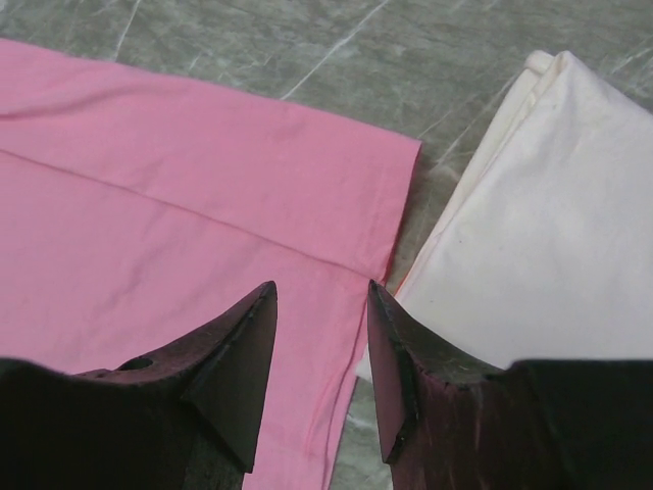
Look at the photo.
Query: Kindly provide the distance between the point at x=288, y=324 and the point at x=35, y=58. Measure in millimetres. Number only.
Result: 289
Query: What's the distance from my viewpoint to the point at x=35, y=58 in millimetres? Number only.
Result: 313
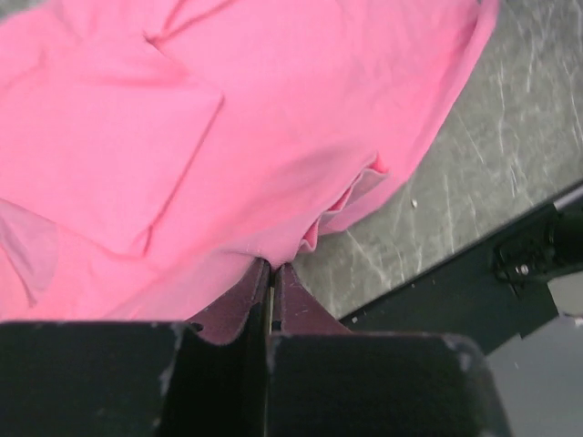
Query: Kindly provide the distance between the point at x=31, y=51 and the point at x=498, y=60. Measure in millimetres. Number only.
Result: 537
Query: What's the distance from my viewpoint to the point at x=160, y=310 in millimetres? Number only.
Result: 318
